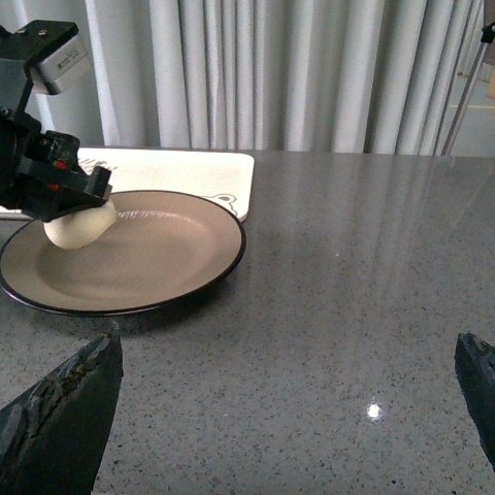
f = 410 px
> What's the overall length of the bun?
0.059 m
> how far apart the grey speckled table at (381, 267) and the bun at (78, 227)
0.306 m
